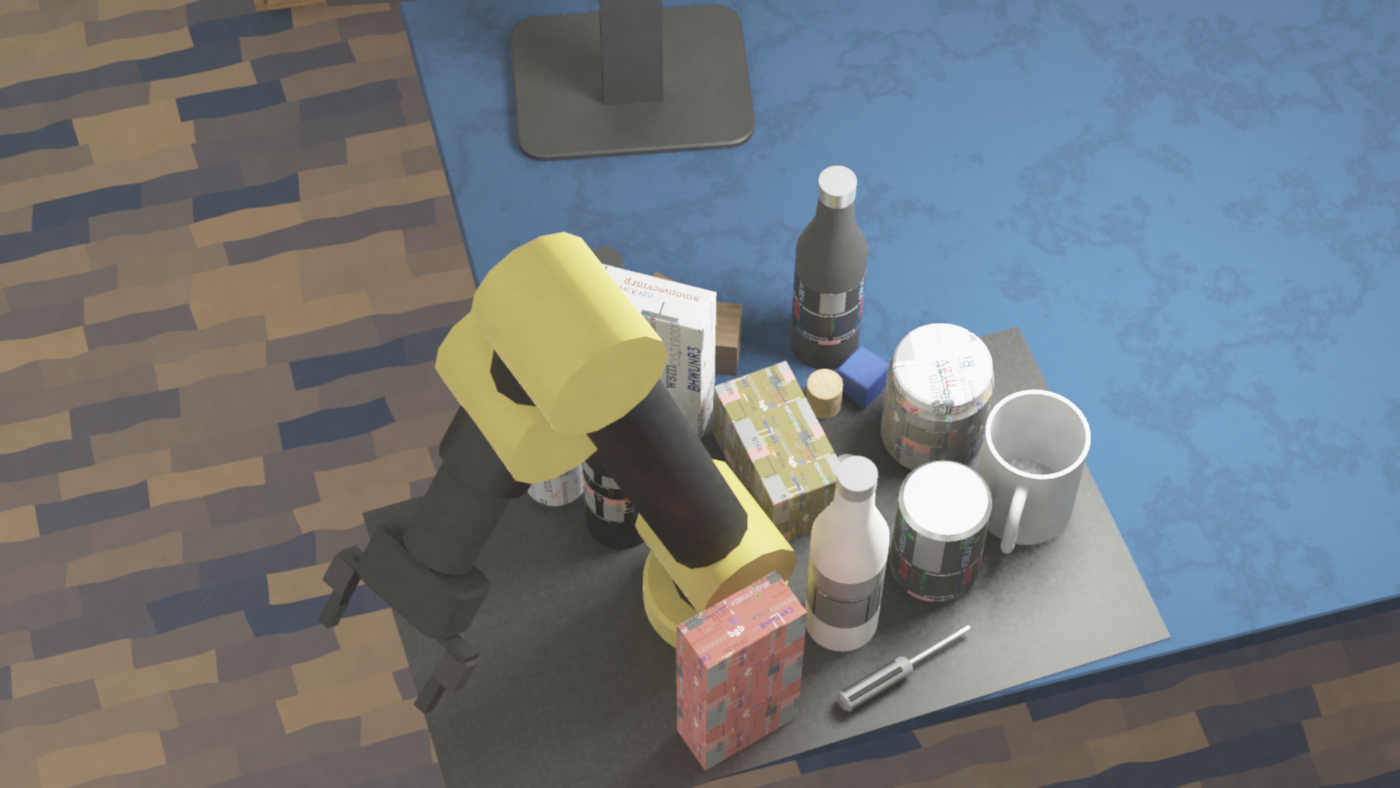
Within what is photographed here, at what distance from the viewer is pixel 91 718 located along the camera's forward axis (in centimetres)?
281.0

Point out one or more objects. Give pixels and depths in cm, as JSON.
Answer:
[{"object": "jar", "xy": [937, 396], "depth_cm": 204.2}, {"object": "cube", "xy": [863, 376], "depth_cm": 214.4}]

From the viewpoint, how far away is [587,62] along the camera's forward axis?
92.94 inches

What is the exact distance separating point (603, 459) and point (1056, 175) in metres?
0.724

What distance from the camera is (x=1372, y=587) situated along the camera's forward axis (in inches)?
81.71

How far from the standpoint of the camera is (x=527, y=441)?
1662mm

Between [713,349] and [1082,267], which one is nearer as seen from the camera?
[713,349]

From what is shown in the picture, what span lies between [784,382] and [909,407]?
10.9 cm

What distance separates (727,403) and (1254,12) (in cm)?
71.2

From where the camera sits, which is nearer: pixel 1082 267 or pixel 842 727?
pixel 842 727

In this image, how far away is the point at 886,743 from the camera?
279.8 centimetres

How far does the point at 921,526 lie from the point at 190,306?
55.36 inches

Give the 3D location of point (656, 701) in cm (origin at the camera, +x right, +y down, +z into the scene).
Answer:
(-3.5, 24.6, 201.5)

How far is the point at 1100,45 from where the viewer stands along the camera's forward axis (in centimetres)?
238.8

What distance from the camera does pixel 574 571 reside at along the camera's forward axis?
6.819ft

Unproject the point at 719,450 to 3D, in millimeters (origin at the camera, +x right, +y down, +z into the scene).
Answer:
(17, 48, 2142)

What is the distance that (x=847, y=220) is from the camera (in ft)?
6.674
